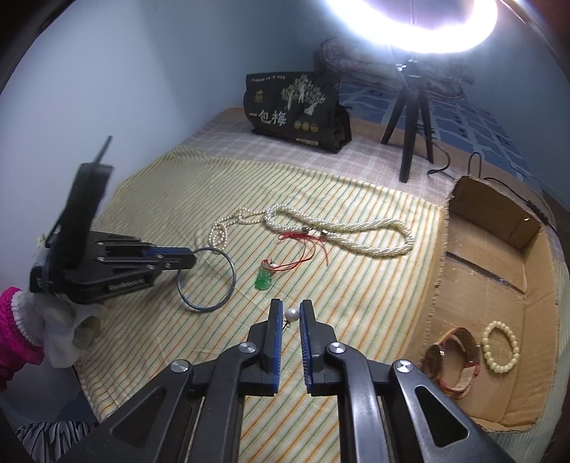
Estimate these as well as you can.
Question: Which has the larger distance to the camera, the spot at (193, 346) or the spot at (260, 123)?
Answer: The spot at (260, 123) is the more distant one.

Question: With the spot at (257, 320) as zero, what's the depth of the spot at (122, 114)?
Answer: That's about 126 mm.

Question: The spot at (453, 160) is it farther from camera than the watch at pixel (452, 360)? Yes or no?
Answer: Yes

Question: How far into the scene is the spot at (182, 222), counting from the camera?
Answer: It's about 301 mm away.

